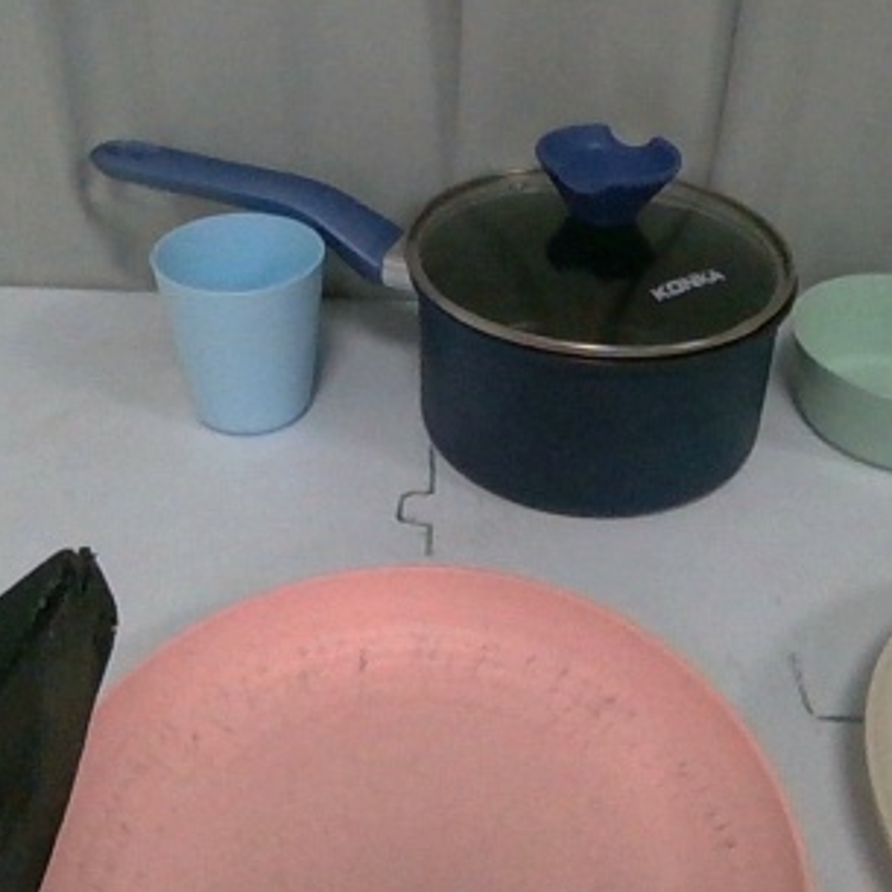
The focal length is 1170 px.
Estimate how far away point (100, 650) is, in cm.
10.1
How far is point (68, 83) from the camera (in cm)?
57.5
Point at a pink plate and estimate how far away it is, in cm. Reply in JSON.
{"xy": [390, 782], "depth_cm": 38.2}
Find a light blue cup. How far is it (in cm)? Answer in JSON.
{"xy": [250, 384], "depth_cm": 53.2}
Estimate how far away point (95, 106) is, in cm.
58.8
